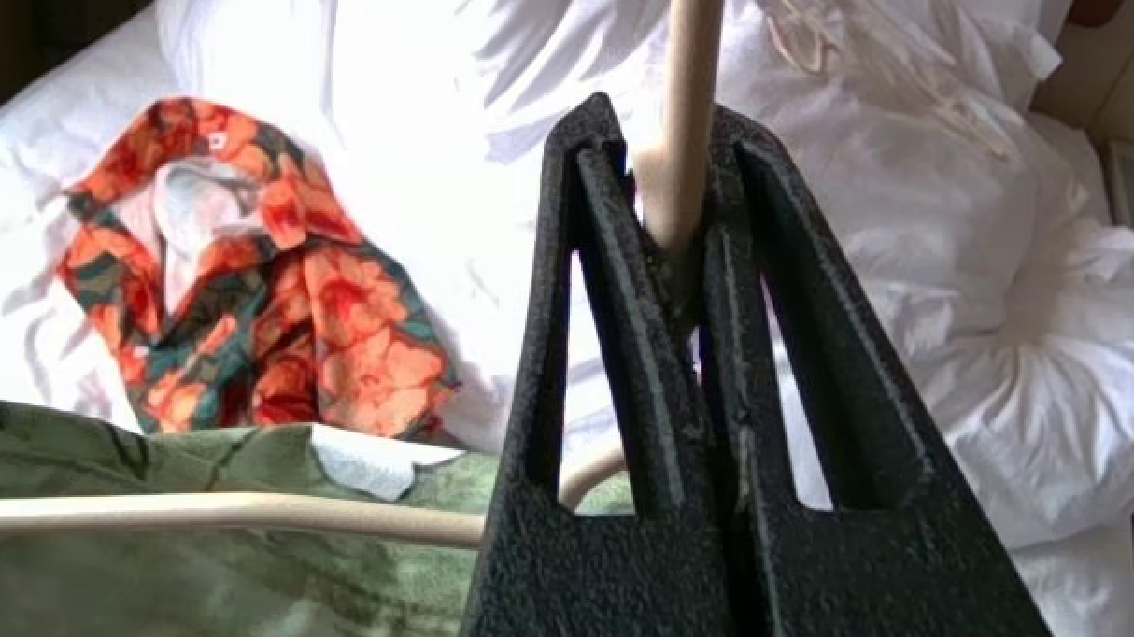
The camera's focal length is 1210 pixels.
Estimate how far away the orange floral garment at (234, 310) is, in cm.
98.4
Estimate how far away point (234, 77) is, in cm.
117.3
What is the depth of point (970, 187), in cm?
106.4
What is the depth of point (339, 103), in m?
1.100
